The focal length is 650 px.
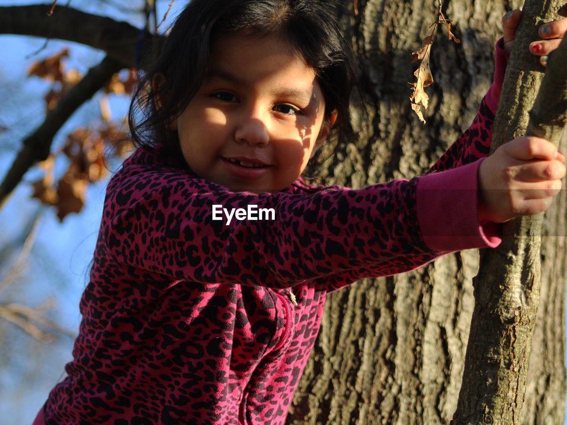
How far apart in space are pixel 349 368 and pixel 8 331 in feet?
23.3

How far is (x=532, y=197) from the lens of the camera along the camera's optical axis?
105 cm

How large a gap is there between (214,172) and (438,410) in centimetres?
101

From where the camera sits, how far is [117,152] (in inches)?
141

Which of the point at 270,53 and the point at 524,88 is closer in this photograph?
the point at 524,88

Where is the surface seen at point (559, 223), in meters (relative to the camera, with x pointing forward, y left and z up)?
(2.24, -0.95, -0.04)

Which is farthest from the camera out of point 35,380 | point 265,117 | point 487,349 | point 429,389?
point 35,380

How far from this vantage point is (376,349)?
2.02m

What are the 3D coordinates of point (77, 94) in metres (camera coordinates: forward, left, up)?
(2.92, 0.92, 0.53)

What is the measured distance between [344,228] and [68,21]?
2.01m

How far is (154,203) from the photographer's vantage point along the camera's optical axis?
1434mm

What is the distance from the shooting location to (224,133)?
5.33ft

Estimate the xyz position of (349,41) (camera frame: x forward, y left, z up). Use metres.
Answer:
(2.14, -0.22, 0.56)

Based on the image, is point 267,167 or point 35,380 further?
point 35,380

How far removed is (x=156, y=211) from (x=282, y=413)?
0.87 m

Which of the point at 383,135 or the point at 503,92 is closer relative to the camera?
the point at 503,92

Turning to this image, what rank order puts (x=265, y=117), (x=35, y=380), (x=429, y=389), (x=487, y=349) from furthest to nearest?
(x=35, y=380) → (x=429, y=389) → (x=265, y=117) → (x=487, y=349)

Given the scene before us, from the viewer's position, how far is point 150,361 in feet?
5.64

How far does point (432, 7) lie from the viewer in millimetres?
2161

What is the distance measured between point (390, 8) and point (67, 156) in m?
3.06

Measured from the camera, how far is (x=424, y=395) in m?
1.99

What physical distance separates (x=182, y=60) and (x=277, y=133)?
12.5 inches

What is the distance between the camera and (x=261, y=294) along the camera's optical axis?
5.50ft
